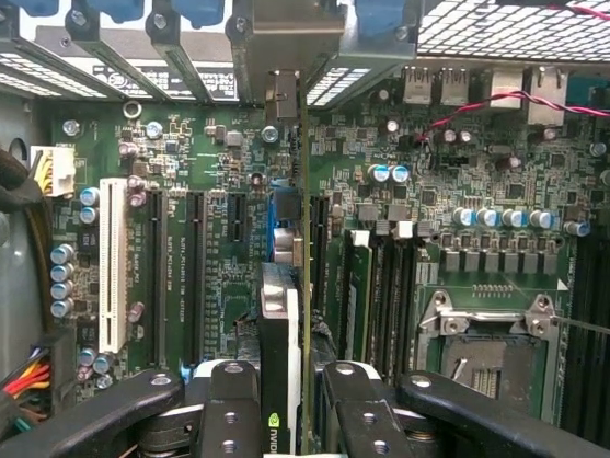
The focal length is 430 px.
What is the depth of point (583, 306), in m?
0.228
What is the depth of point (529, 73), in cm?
19.1
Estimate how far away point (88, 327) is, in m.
0.221
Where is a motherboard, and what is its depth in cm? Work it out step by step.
Location: (448, 225)
Endpoints: (55, 230), (575, 254)
Apparent size = √((575 − 55)² + (254 − 230)²) = 521 px
Real size ≈ 27.3 cm
Depth = focal length × real size ÷ apparent size = 430 × 27.3 ÷ 521 = 22.5 cm
